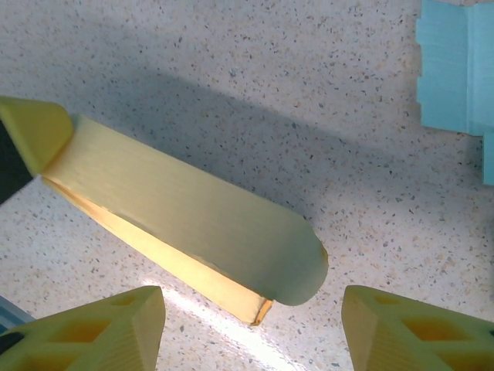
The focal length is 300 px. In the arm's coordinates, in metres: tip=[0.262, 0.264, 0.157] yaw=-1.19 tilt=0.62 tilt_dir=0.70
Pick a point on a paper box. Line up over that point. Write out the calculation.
Paper box: at (178, 209)
Spot straight below the gripper: (269, 283)
Offset right in the image ≈ -0.040 m
Offset up in the image ≈ 0.031 m
Image right, in the arm's axes = (cos(yaw), sin(yaw)) = (cos(-1.19), sin(-1.19)) = (0.372, -0.928)
Image up, in the arm's axes = (-sin(yaw), cos(yaw)) = (0.928, 0.372)
Move = offset right × image right + offset up × image up = -0.040 × (0.372, -0.928) + 0.031 × (0.928, 0.372) = (0.014, 0.049) m
Target = tip + move = (0.262, 0.264) + (0.014, 0.049) = (0.276, 0.313) m
Length of the move = √(0.014² + 0.049²) = 0.051 m
Lined up before moving (within 0.02 m)? 0.051 ≥ 0.02, so no
